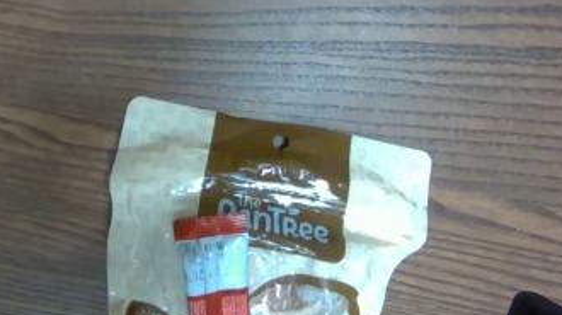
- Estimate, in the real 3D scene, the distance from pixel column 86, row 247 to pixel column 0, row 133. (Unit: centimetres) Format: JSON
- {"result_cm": 7.1}
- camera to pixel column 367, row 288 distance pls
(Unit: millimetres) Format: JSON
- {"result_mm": 277}
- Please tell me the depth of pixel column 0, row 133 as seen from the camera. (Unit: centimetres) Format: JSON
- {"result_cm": 25.8}
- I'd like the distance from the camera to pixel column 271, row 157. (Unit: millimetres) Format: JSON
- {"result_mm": 272}
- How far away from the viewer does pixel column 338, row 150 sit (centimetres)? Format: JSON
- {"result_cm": 28.1}
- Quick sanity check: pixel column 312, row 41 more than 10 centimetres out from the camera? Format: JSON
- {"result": true}
